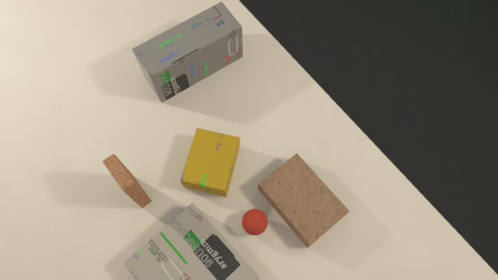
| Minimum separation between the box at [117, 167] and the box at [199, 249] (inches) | 1.4 |
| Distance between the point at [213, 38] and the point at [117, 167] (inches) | 6.9 |
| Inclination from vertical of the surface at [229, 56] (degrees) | 0 |
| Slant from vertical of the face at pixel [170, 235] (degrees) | 90 |
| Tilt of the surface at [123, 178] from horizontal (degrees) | 0 |
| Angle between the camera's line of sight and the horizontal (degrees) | 68 |
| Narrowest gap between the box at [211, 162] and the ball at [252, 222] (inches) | 1.1 |
